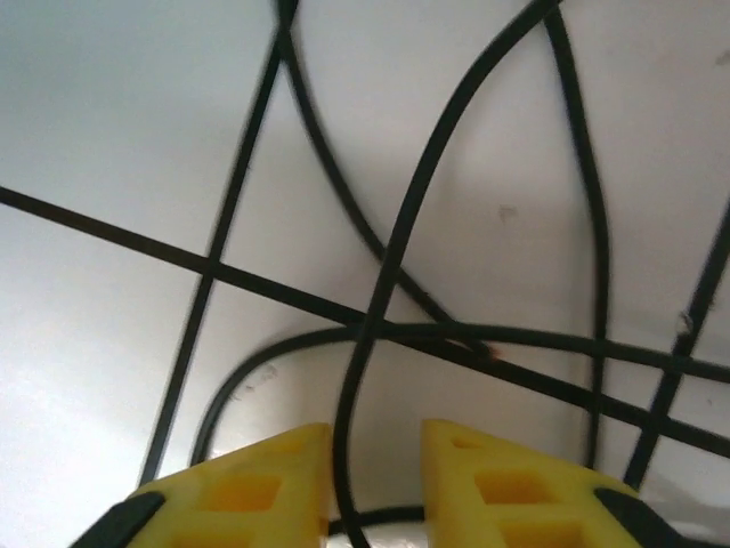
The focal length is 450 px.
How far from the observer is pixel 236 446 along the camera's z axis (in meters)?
0.102

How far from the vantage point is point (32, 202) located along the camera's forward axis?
0.350ft

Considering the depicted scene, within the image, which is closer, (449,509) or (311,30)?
(449,509)

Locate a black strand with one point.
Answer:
[394, 263]

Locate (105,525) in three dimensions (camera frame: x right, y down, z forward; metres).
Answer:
(-0.033, 0.032, 0.057)

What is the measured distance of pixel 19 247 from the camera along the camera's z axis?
0.353 ft

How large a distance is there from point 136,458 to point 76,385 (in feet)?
0.074

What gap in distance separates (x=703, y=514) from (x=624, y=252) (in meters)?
0.055

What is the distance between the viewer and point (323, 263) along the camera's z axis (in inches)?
3.87

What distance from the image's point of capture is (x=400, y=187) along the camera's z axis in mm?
96

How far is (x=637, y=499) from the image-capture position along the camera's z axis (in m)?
0.060

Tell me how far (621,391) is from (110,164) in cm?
12.3

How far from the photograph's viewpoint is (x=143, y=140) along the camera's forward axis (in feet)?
0.337

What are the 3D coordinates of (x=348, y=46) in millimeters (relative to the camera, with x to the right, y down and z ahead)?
(-3, -50, 96)

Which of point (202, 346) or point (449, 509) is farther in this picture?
point (202, 346)

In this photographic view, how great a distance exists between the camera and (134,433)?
0.105 metres

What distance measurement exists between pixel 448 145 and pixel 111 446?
10.4 centimetres
